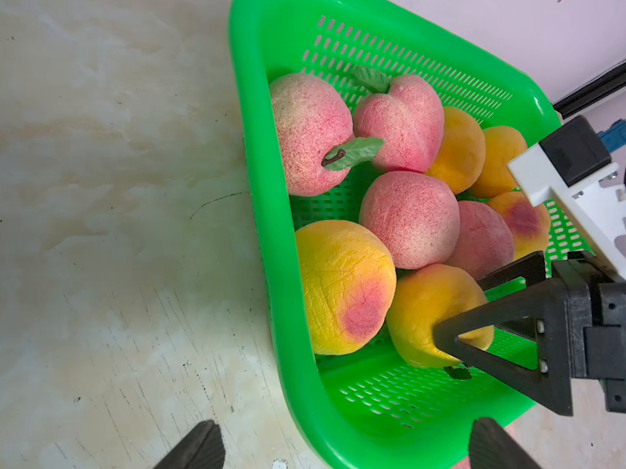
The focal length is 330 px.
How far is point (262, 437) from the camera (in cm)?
20.4
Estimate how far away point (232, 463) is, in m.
0.191
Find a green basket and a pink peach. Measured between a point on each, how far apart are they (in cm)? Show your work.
Green basket: at (386, 417), depth ≈ 18.1 cm
Pink peach: at (409, 204), depth ≈ 22.9 cm
Offset across the image ≈ 11.7 cm
Depth offset = 22.9 - 18.1 = 4.8 cm
Total distance = √(offset across the image² + depth offset²) = √(11.7² + 4.8²) = 12.6 cm
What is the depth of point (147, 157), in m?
0.207
